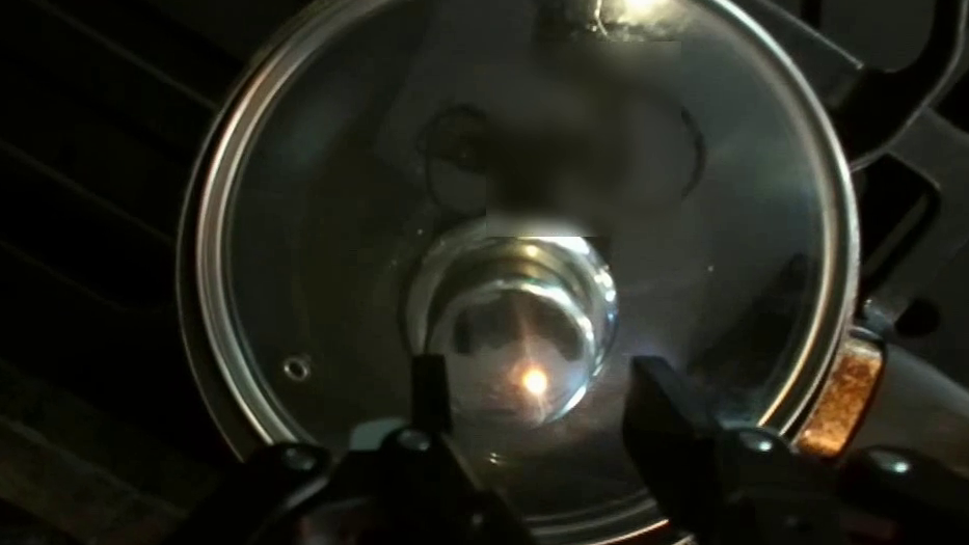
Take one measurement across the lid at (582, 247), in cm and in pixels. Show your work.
Physical size ≈ 17.4 cm
Edges: (229, 110), (834, 346)
Apparent size = √((834 − 229)² + (346 − 110)²) = 649 px
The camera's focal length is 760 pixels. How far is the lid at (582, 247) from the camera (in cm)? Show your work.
Depth = focal length × physical size ÷ apparent size = 760 × 17.4 ÷ 649 = 20.4 cm
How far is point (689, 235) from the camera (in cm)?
21.4
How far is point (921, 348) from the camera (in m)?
0.318
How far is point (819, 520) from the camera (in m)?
0.097
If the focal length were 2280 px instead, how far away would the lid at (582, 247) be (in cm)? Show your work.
Depth = focal length × physical size ÷ apparent size = 2280 × 17.4 ÷ 649 = 61.1 cm
